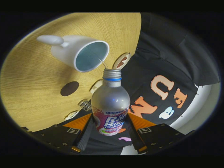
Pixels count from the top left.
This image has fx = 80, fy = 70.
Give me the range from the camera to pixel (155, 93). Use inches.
~25.7 inches
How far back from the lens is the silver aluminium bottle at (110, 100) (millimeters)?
~98 millimeters
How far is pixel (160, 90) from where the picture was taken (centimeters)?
~64.4 centimeters
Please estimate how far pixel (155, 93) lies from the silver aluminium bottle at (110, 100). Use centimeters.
~71.1 centimeters
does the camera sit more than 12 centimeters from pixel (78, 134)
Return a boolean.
false
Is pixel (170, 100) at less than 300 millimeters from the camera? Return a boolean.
false
